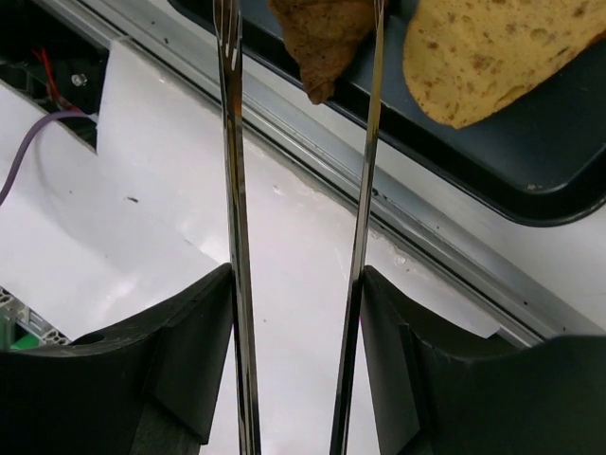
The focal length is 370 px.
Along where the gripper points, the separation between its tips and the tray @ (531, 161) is 4.3 inches.
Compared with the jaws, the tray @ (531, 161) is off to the right.
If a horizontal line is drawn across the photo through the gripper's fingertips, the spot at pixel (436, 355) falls below it.
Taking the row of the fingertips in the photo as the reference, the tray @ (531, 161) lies above it.
